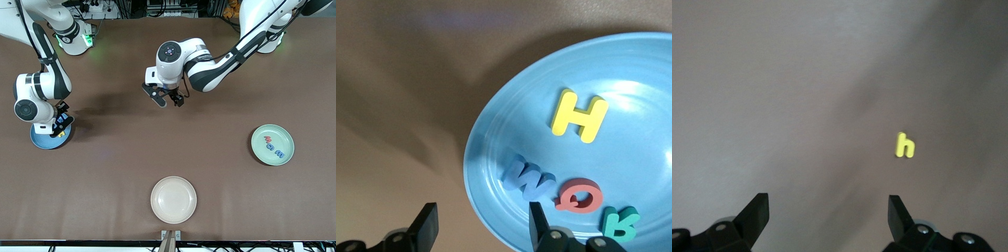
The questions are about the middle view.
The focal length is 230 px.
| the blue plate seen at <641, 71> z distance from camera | 139 mm |
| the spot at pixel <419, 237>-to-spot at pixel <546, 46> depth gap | 24 mm |
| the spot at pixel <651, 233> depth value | 196 mm |
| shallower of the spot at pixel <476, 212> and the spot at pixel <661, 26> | The spot at pixel <661, 26> |
